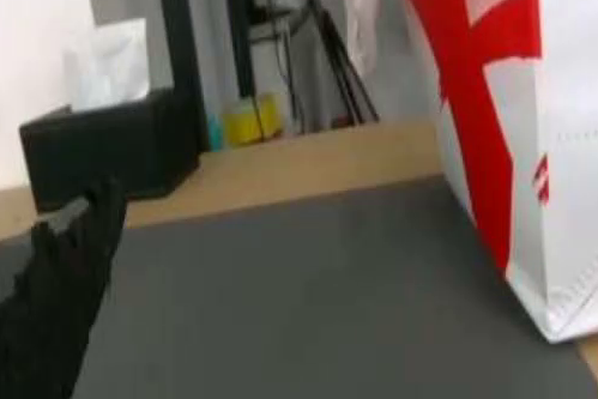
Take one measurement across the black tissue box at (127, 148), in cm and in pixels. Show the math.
True size ~ 22.8 cm
Endpoints: (28, 168), (196, 135)
Size in pixels = sqrt((196 - 28)**2 + (168 - 135)**2) = 171 px
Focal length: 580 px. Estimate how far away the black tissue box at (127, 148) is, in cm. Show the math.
Depth = focal length * true size / size in pixels = 580 * 22.8 / 171 = 77.3 cm
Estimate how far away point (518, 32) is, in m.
0.33
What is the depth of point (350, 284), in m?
0.48
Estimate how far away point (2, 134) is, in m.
0.96
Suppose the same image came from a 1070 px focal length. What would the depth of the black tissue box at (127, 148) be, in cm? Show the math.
Depth = focal length * true size / size in pixels = 1070 * 22.8 / 171 = 142.7 cm
